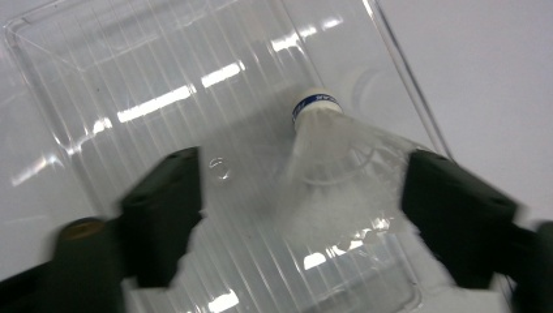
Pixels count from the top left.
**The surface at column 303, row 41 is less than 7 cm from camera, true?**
no

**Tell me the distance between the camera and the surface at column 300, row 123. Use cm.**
15.9

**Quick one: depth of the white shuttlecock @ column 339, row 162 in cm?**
16.7

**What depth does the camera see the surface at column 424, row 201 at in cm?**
8.6

